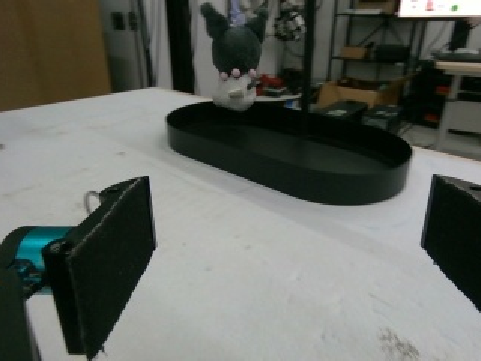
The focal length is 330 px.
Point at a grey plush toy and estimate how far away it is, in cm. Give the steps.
Position in the image: (236, 41)
Edge pixels: (226, 108), (232, 25)
Apparent size = sqrt((232 - 226)^2 + (108 - 25)^2) = 83 px
True size: about 10.0 cm
Depth = focal length * true size / apparent size = 330 * 10.0 / 83 = 39.8 cm
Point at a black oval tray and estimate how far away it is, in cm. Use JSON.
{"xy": [334, 161], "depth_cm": 35.5}
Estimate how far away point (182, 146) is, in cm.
36.4
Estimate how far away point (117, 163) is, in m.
0.348
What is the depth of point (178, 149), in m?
0.372
